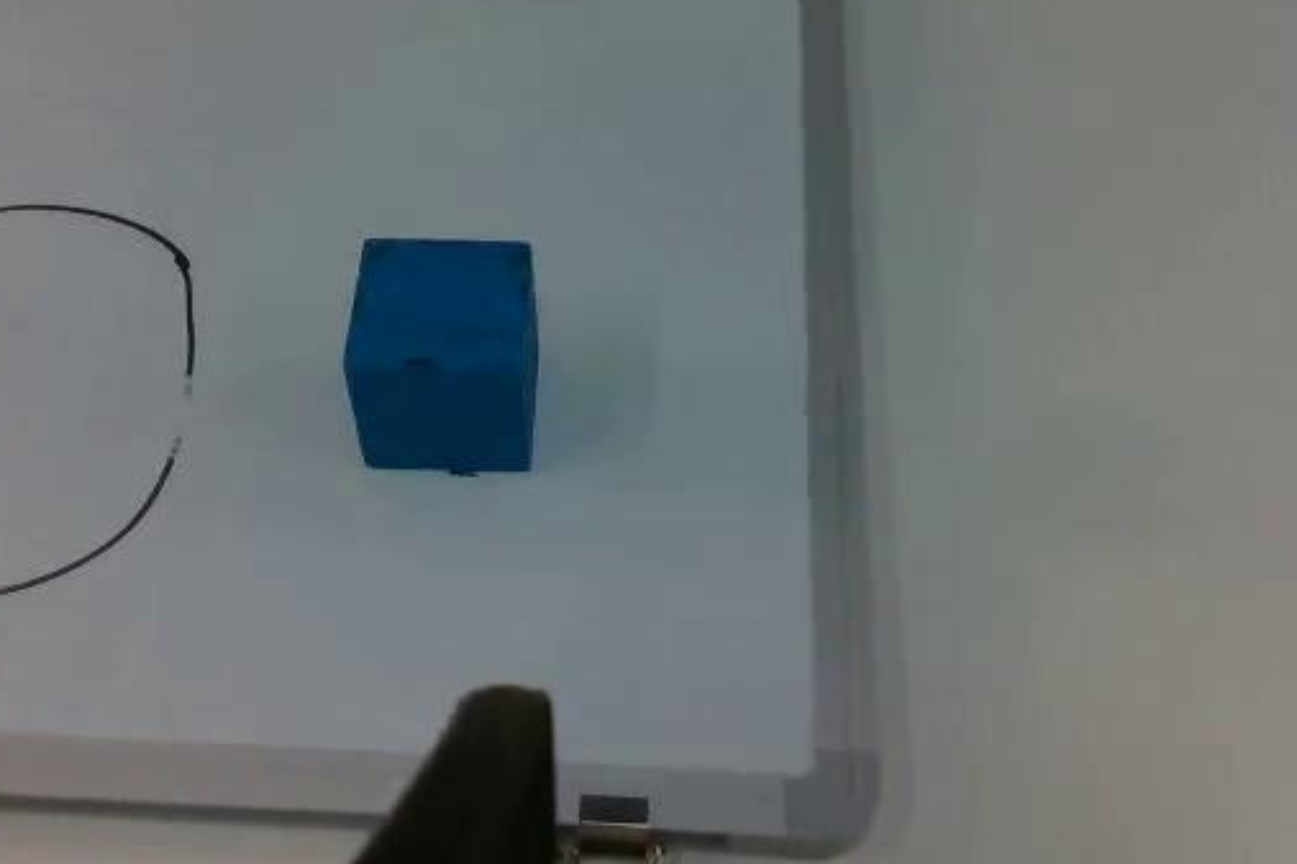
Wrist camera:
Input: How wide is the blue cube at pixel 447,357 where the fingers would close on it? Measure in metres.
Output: A grasp on the blue cube at pixel 447,357 requires a jaw opening of about 0.053 m.
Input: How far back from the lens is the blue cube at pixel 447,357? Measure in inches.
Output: The blue cube at pixel 447,357 lies at roughly 16.7 in from the camera.
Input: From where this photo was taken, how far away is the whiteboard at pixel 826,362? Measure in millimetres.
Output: The whiteboard at pixel 826,362 has a depth from the camera of 493 mm.
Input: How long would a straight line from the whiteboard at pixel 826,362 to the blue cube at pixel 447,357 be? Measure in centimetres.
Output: Going straight from the whiteboard at pixel 826,362 to the blue cube at pixel 447,357 covers 13.1 cm.
